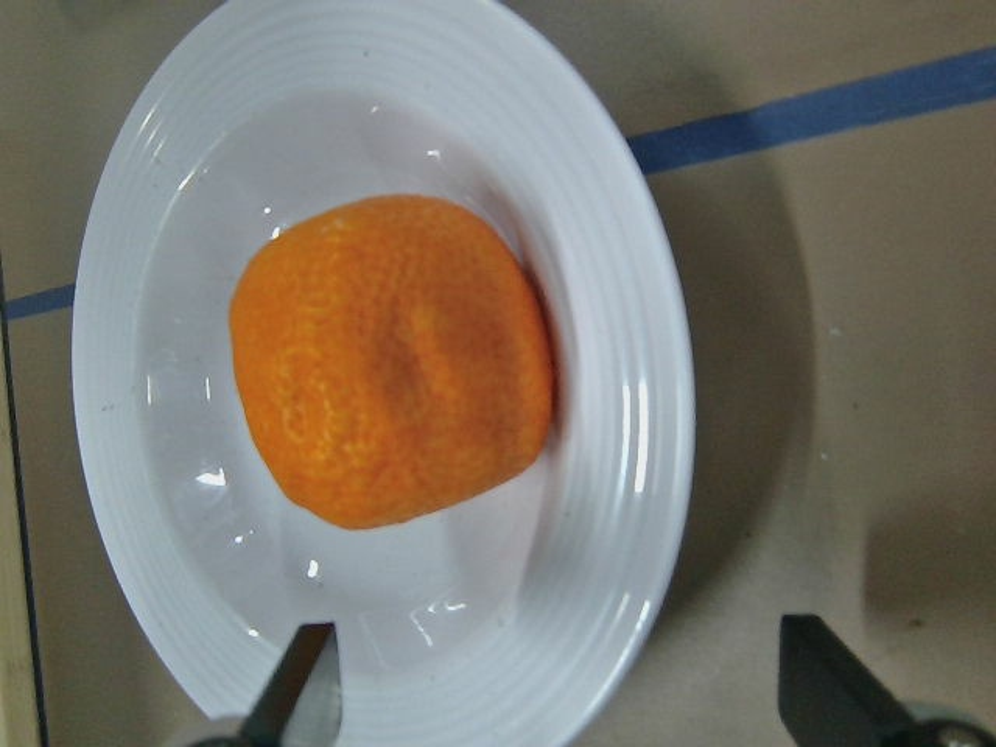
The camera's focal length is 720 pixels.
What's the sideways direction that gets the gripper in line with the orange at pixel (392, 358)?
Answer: left
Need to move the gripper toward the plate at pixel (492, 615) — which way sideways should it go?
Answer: left
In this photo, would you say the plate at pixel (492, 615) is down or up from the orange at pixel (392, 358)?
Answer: down
